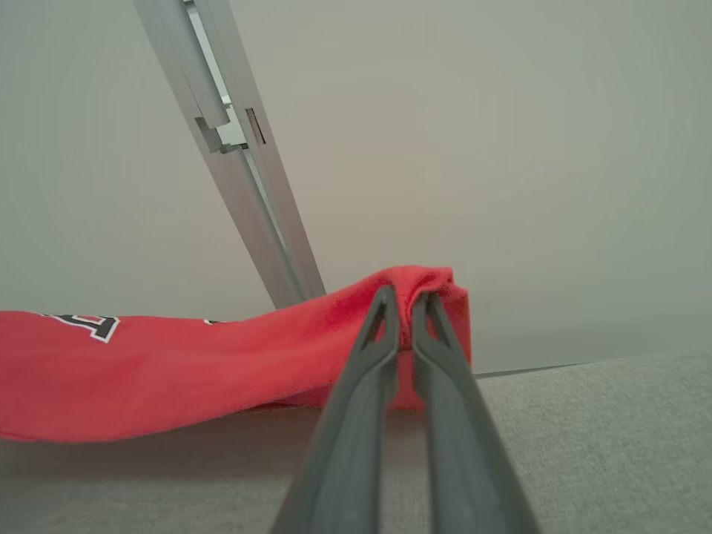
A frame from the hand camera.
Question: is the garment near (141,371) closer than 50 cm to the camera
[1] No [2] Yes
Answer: 2

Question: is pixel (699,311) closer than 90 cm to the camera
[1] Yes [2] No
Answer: 1

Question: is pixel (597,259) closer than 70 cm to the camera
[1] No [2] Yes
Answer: 2

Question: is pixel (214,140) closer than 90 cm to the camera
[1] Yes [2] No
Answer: 1

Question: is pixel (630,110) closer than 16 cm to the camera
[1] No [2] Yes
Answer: 1

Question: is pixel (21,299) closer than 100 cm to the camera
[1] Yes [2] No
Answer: 1

